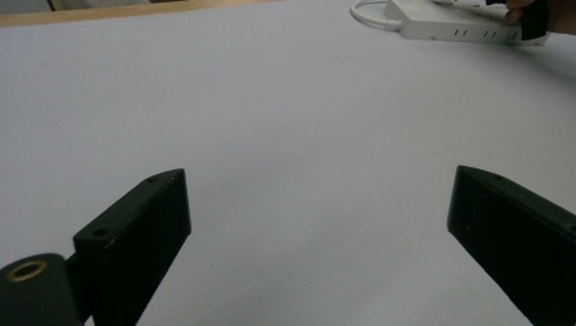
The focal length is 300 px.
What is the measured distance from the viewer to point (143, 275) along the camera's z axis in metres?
0.07

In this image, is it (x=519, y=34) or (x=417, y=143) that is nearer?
(x=417, y=143)

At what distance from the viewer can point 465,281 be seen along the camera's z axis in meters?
0.16

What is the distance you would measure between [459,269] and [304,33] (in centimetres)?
31.1

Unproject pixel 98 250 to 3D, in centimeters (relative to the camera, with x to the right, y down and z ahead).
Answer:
(-3.8, 1.8, 5.9)

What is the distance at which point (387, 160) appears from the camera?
8.81 inches

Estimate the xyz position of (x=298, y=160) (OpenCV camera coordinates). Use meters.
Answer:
(0.007, -0.002, 0.215)

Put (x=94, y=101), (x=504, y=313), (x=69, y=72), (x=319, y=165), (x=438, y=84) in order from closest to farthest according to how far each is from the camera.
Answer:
(x=504, y=313)
(x=319, y=165)
(x=94, y=101)
(x=69, y=72)
(x=438, y=84)

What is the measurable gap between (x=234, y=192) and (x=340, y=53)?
229 millimetres

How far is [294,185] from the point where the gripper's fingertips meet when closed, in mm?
86

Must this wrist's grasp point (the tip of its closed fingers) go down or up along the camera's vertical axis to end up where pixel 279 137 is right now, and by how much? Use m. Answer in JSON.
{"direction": "up", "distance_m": 0.027}

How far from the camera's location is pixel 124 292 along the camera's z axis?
0.214 ft

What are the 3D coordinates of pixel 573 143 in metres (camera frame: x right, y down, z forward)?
(0.255, -0.018, 0.262)

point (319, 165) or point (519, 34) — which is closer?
point (319, 165)

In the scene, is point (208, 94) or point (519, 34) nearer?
point (208, 94)

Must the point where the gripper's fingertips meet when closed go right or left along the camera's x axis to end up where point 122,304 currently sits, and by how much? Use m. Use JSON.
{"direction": "left", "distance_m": 0.046}

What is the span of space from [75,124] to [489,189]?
259 mm

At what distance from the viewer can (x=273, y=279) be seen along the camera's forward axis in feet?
0.50

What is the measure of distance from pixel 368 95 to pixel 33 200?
0.27 m

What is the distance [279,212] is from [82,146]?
5.78 inches

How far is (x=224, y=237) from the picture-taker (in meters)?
0.17

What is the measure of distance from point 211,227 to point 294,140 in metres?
0.09

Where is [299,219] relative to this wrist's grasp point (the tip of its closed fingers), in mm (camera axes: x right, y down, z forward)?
(-3, 27, 67)

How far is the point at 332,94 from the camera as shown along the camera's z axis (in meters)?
0.28

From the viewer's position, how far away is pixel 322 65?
1.035 ft

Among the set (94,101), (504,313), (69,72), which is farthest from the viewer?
(69,72)

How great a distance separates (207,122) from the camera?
235mm
